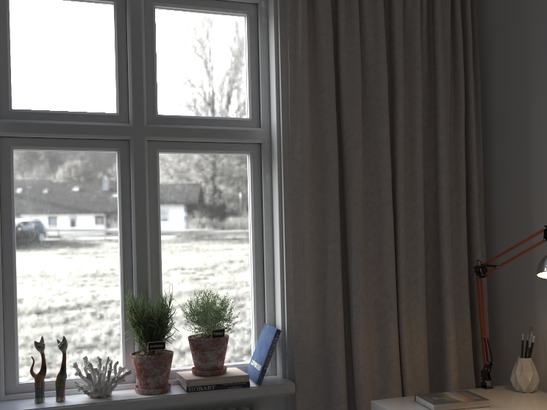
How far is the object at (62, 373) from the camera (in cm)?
226.6
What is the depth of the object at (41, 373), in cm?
225.9
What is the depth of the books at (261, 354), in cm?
250.8
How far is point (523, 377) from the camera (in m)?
2.38
